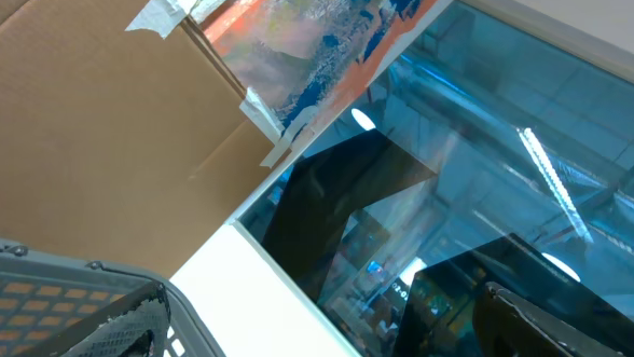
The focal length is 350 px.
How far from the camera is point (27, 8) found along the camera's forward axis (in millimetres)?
361

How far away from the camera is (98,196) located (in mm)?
569

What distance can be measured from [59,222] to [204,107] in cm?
29.1

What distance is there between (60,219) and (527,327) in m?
0.652

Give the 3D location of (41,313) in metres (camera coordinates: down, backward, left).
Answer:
(0.168, -0.435, 0.344)

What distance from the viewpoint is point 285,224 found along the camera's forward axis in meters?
0.897

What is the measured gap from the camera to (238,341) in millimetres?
790

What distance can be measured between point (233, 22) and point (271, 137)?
0.966ft

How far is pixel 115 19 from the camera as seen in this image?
42.5 cm

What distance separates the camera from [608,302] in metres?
0.722

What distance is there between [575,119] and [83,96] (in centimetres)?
114.8

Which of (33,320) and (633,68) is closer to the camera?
(33,320)

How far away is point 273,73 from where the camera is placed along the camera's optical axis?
682mm

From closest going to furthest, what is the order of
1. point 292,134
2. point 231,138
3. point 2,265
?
point 2,265
point 231,138
point 292,134

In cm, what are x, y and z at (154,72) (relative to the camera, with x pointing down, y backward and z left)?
(-15.3, -50.4, 23.4)

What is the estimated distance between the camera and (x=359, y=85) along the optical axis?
925 mm

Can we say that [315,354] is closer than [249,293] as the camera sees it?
Yes

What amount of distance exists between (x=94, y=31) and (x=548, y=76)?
1.056 meters

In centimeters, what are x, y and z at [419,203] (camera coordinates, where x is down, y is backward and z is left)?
(6.1, -85.8, -25.2)

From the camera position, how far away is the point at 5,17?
355 millimetres

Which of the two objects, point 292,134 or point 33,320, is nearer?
point 33,320

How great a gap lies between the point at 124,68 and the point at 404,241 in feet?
2.144

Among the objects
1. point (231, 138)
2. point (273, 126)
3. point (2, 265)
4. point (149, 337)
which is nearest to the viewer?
point (149, 337)
